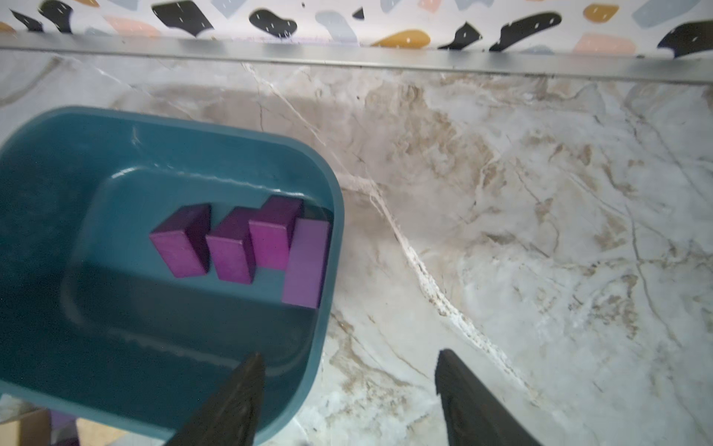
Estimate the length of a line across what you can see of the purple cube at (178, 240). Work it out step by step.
Actual size ~ 5.3 cm
Edges: (177, 277), (180, 208)
Apparent size = sqrt((180 - 177)**2 + (277 - 208)**2) = 69 px
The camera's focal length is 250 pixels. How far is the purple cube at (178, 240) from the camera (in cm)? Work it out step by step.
Depth = focal length * actual size / apparent size = 250 * 5.3 / 69 = 19.2 cm
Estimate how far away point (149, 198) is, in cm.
22.4
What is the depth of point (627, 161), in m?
0.21
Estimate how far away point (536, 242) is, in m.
0.20
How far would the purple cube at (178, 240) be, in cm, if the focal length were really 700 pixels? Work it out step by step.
Depth = focal length * actual size / apparent size = 700 * 5.3 / 69 = 53.8 cm
